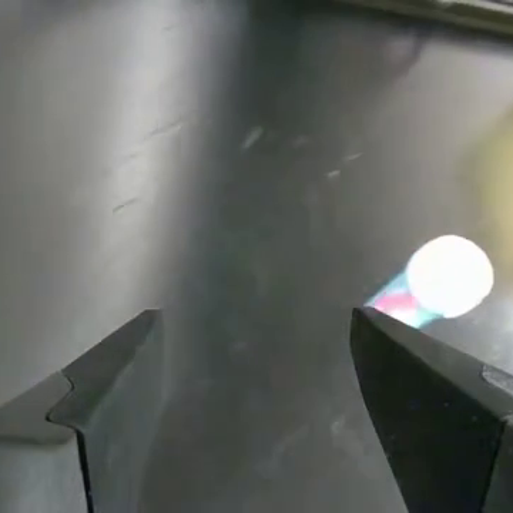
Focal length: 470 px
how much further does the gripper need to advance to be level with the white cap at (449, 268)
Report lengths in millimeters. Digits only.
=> 44
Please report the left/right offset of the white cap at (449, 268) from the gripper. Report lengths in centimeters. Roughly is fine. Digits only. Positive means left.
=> -6
